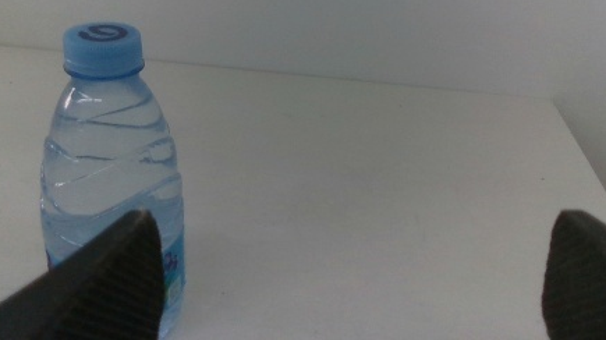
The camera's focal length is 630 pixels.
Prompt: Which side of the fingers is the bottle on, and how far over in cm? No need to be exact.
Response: 10 to the left

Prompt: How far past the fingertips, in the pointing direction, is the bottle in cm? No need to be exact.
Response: 14

